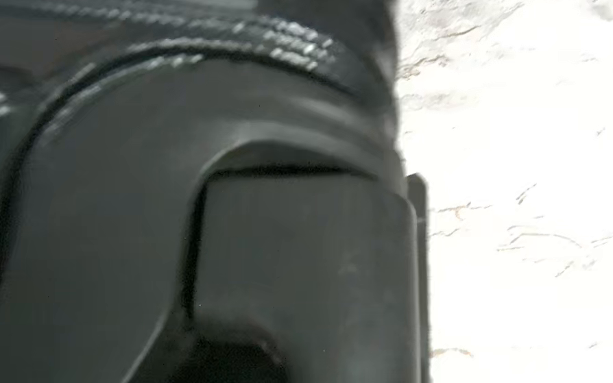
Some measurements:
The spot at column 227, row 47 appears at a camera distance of 8.1 cm.
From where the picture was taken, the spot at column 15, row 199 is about 7.8 cm away.
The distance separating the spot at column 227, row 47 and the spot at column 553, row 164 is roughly 28.8 cm.
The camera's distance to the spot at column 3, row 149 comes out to 8.0 cm.
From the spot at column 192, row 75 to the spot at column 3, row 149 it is 3.1 cm.
